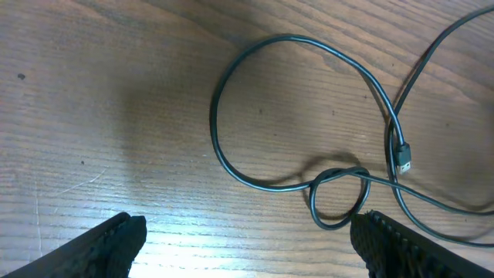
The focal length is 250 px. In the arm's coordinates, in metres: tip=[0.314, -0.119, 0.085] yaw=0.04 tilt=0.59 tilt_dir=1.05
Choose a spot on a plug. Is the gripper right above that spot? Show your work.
Plug: pixel (404, 153)
Spot straight below the gripper: (204, 189)
Offset right in the image ≈ 0.178 m
Offset up in the image ≈ 0.027 m
Image right, in the arm's axes = (cos(yaw), sin(yaw)) = (cos(0.04), sin(0.04)) = (0.999, 0.040)
Image up, in the arm's axes = (-sin(yaw), cos(yaw)) = (-0.040, 0.999)
Move = offset right · image right + offset up · image up = 0.178 · (0.999, 0.040) + 0.027 · (-0.040, 0.999) = (0.177, 0.034) m
New position = tip + move = (0.314, -0.119) + (0.177, 0.034) = (0.491, -0.085) m
Length of the move = √(0.177² + 0.034²) = 0.180 m
Lined up (within 0.02 m)? 0.180 ≥ 0.02, so no
